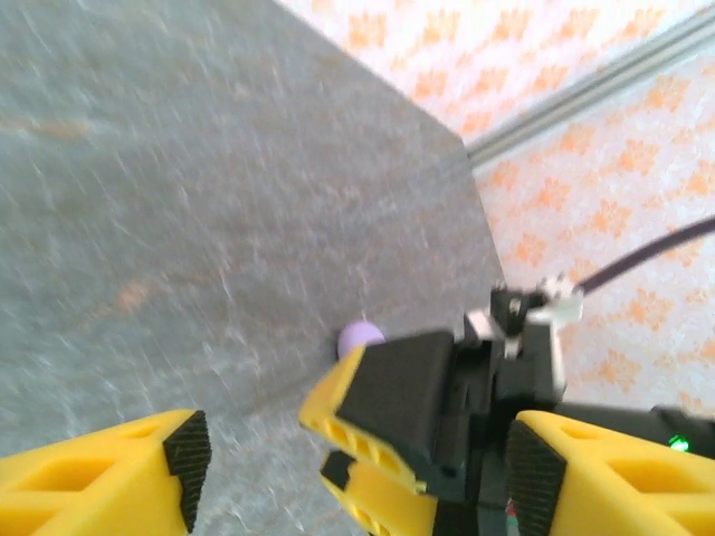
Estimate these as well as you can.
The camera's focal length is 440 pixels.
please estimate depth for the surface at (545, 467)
About 7.4cm from the camera.
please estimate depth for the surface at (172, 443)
About 7.8cm from the camera.
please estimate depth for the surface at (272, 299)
About 31.0cm from the camera.
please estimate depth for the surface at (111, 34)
About 28.7cm from the camera.
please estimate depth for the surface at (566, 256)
About 68.1cm from the camera.
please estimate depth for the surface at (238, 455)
About 25.1cm from the camera.
